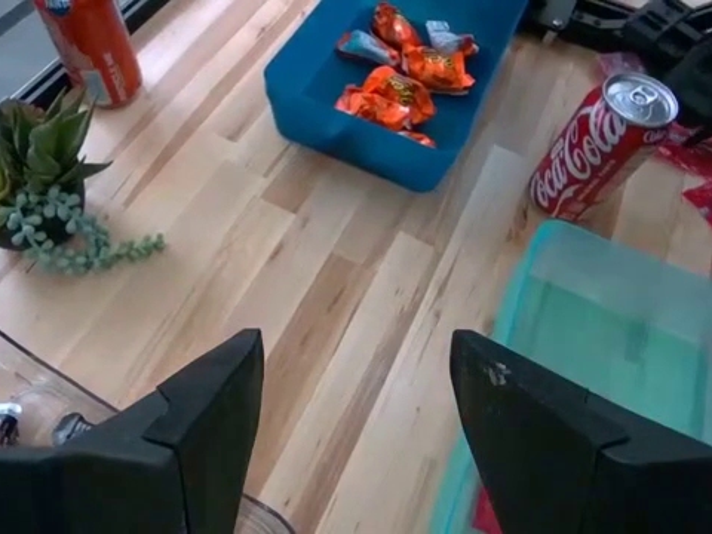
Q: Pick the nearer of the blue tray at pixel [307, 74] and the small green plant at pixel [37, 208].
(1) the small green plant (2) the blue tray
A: (1) the small green plant
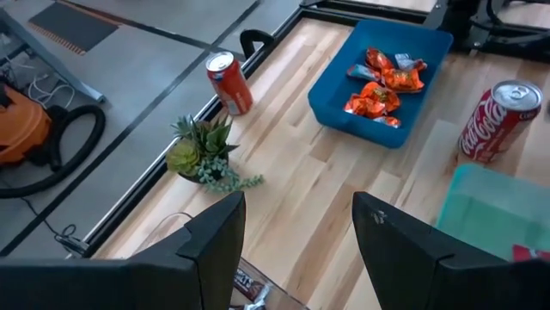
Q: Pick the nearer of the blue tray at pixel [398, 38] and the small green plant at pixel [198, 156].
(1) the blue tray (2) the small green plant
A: (2) the small green plant
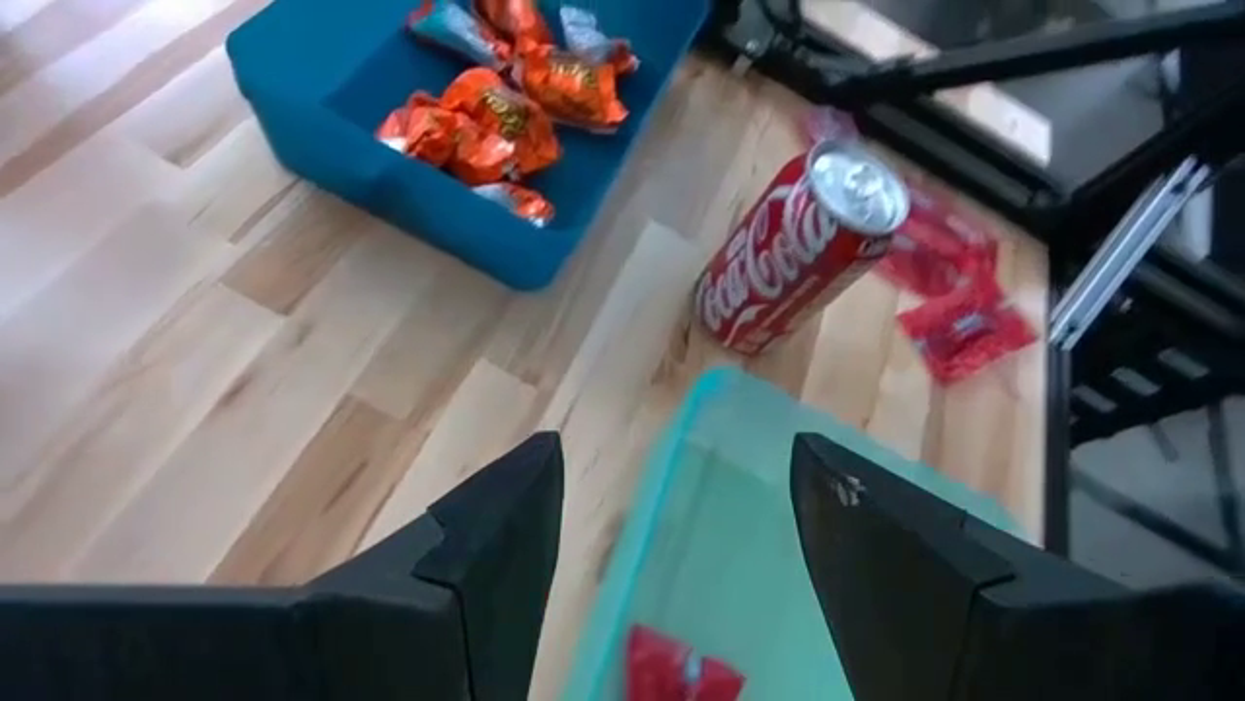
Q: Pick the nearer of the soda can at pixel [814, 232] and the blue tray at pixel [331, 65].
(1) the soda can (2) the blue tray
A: (1) the soda can
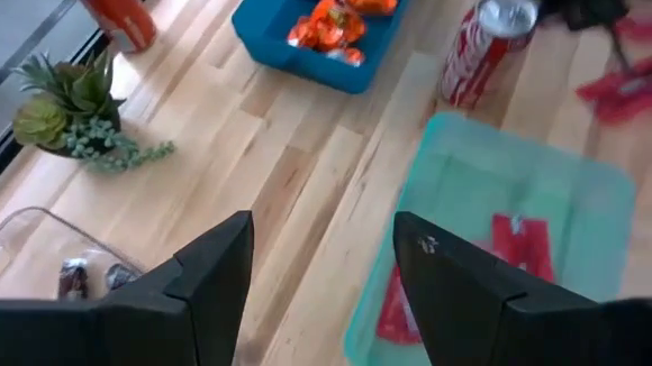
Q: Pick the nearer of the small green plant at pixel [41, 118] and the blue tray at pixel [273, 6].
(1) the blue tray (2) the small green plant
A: (2) the small green plant
